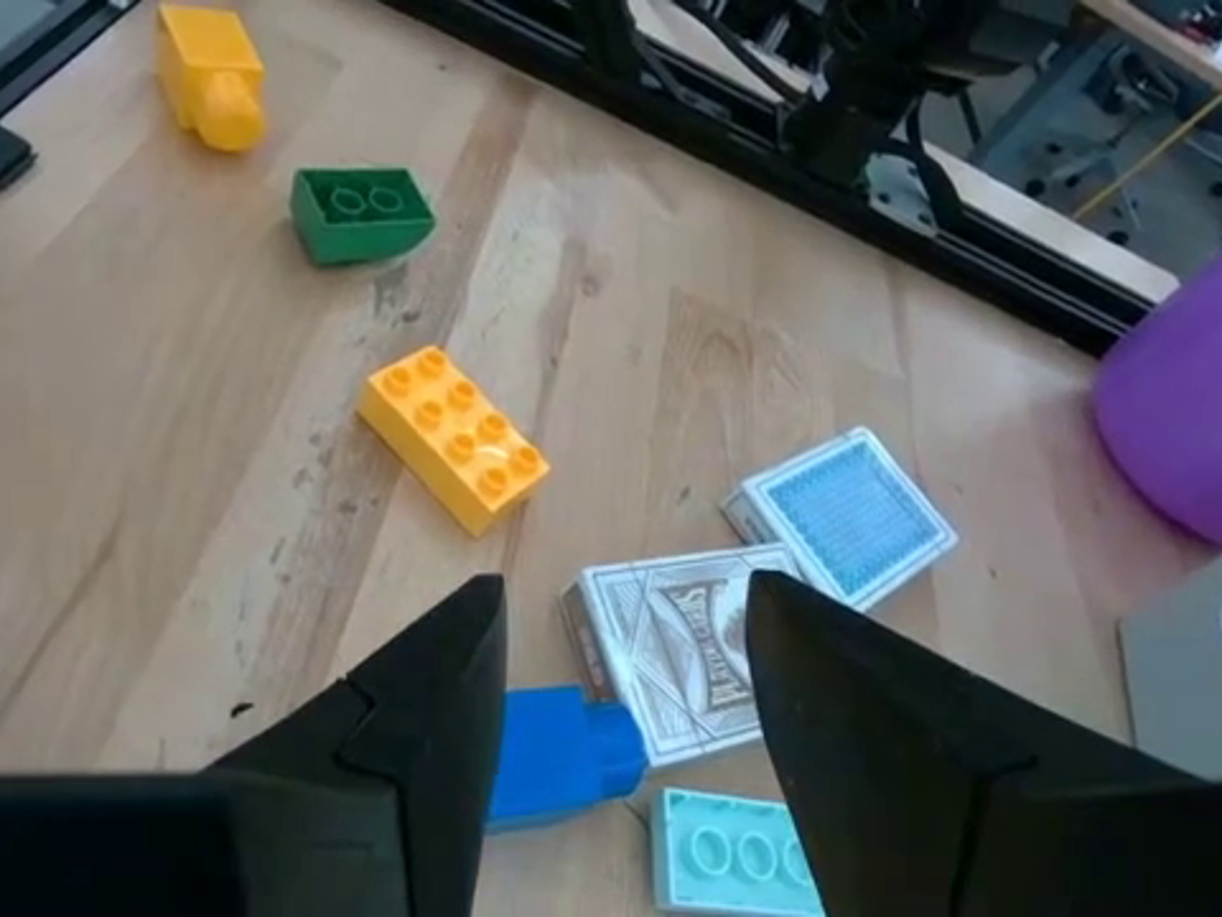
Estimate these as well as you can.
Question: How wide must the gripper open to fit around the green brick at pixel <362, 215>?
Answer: 3.8 cm.

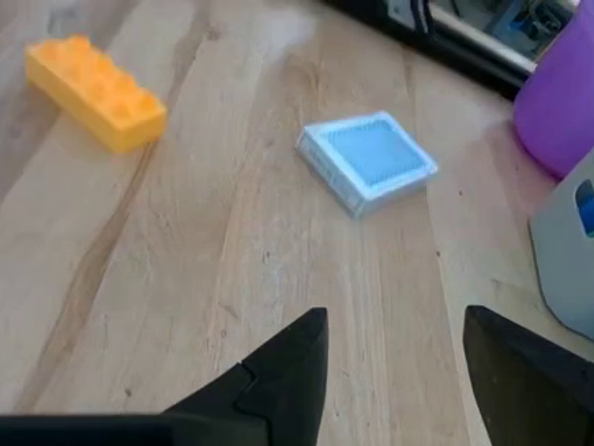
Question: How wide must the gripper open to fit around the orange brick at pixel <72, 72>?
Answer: 3.4 cm.

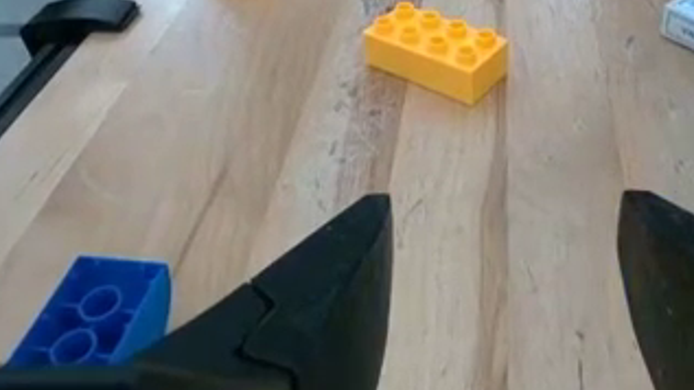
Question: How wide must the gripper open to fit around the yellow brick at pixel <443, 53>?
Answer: 3.5 cm.

